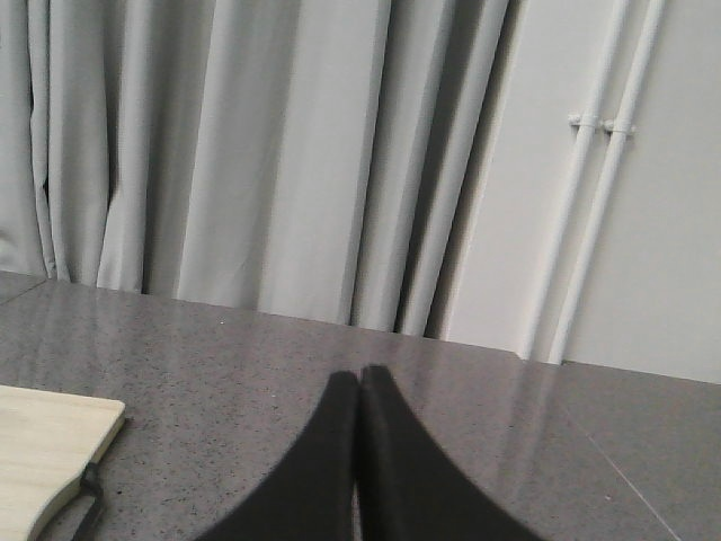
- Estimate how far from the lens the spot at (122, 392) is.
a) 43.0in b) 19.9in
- b
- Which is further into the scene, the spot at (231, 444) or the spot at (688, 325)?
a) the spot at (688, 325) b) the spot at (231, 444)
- a
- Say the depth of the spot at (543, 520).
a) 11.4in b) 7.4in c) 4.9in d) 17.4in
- d
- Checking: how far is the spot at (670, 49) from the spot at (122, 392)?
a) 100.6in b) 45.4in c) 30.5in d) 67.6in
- c
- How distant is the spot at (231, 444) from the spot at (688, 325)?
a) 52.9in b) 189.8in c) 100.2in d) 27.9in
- d
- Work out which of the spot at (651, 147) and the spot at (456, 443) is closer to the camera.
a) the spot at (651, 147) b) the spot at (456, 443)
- b
